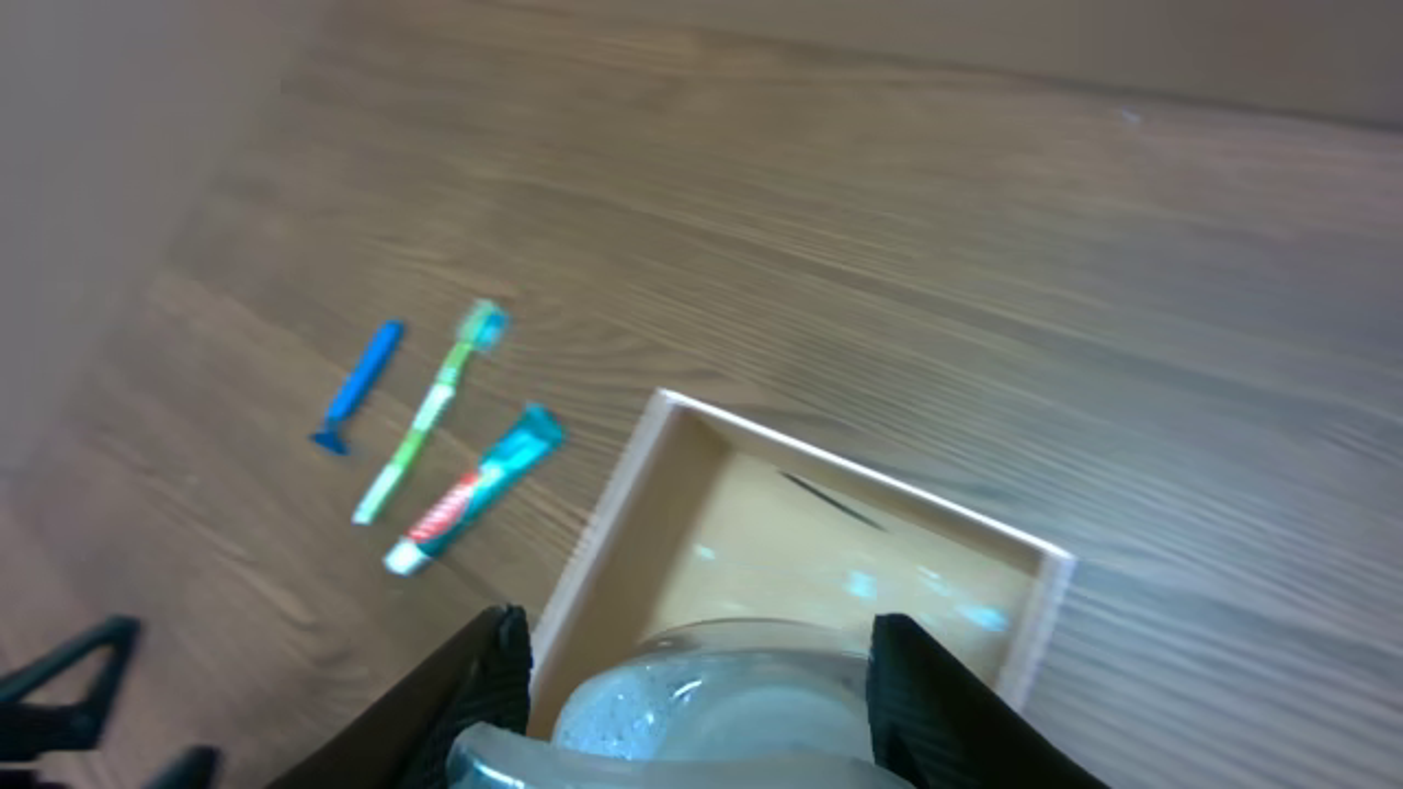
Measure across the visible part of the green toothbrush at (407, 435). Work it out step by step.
Real size ≈ 18.6 cm
Edge pixels: (355, 510), (497, 307)
Apparent size = √((497 − 355)² + (510 − 307)²) = 248 px
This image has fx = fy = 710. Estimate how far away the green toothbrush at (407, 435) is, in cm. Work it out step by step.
Distance from the camera = focal length × real size ÷ apparent size = 710 × 18.6 ÷ 248 = 53.3 cm
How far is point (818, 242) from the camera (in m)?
0.465
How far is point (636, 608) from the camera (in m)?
0.397
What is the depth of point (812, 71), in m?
0.516
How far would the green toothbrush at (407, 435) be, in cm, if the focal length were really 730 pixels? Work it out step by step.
Distance from the camera = focal length × real size ÷ apparent size = 730 × 18.6 ÷ 248 = 54.8 cm
